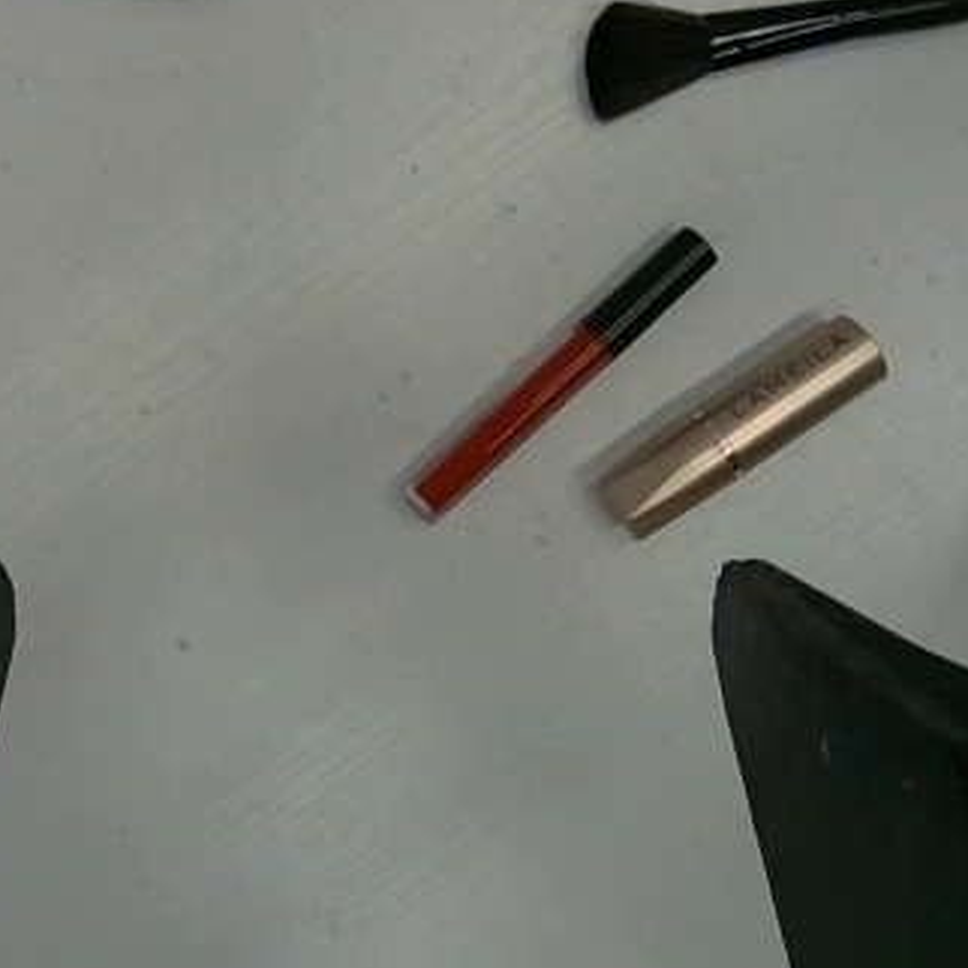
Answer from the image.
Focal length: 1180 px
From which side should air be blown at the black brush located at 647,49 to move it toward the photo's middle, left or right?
right
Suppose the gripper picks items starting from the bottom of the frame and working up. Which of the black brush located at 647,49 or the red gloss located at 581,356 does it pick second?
the black brush
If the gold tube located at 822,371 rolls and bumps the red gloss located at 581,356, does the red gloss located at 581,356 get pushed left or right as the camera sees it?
left
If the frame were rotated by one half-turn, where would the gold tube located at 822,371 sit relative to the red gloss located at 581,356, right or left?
left
